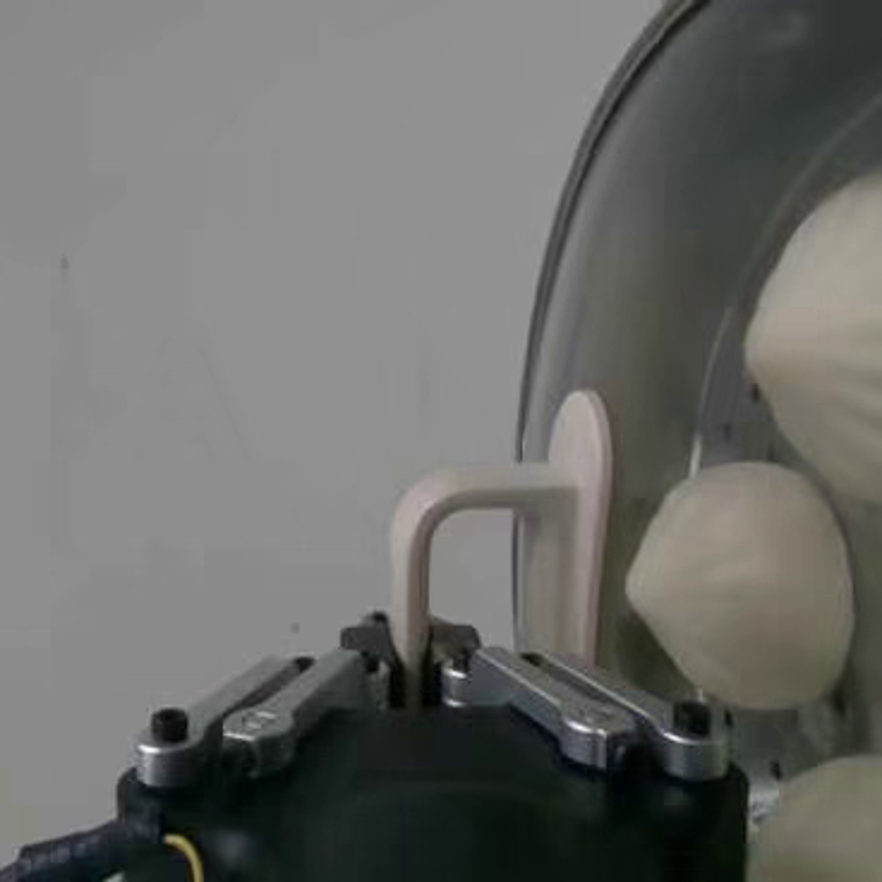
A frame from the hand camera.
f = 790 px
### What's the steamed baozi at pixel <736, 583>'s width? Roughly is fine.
approximately 6 cm

